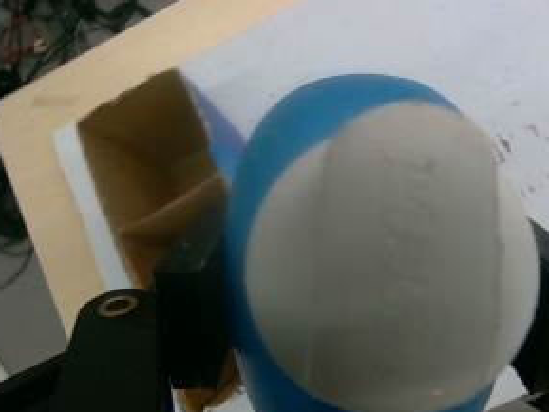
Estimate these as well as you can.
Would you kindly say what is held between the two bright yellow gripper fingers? The fingers are black; they hold a blue and white object
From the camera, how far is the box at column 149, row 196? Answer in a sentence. From the viewpoint of this photo, the box at column 149, row 196 is 41.7 cm away.
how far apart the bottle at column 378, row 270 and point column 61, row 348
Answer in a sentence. The distance from the bottle at column 378, row 270 to point column 61, row 348 is 143.2 cm.
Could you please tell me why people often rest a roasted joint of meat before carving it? To keep the juices in
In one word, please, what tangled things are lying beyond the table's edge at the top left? Cables
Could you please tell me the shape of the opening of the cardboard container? Roughly rectangular
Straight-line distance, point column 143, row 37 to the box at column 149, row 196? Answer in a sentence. The estimated distance from the box at column 149, row 196 to point column 143, row 37 is 25.7 cm.
